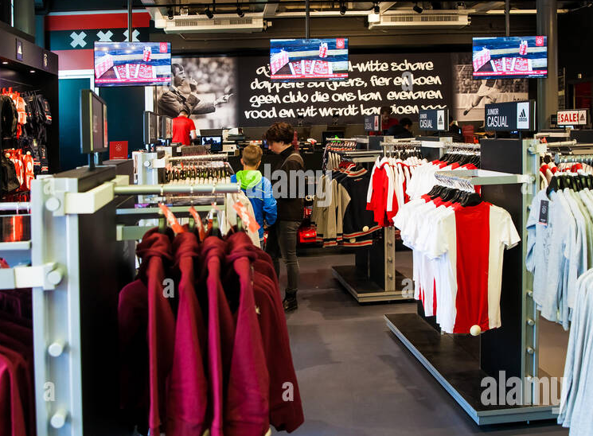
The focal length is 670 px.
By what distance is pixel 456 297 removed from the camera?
12.8ft

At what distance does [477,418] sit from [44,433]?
2.86 meters

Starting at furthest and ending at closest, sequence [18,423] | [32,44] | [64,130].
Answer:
[64,130] > [32,44] > [18,423]

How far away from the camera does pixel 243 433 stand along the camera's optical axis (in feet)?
6.11

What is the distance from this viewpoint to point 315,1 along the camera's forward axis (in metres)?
13.0

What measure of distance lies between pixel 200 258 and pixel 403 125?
7.08 metres

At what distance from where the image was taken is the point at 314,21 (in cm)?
1353

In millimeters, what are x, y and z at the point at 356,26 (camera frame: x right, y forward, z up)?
(1205, 13597, 3866)

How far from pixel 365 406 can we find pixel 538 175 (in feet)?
5.83

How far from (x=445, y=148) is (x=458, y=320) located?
215 cm

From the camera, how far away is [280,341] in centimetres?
210

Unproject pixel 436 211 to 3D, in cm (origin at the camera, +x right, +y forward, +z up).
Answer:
(83, 398, 4)

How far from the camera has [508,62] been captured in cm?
1049

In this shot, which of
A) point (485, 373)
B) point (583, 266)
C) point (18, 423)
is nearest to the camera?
point (18, 423)

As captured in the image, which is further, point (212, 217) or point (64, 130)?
point (64, 130)

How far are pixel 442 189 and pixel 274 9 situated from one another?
8255 millimetres

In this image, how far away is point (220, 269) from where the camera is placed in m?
2.01

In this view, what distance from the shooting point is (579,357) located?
2.38 m

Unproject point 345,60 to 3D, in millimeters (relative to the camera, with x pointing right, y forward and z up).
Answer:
(756, 10308, 2420)

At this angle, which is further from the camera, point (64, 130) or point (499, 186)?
point (64, 130)

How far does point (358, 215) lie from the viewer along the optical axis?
7301 mm

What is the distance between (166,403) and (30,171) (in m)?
8.27
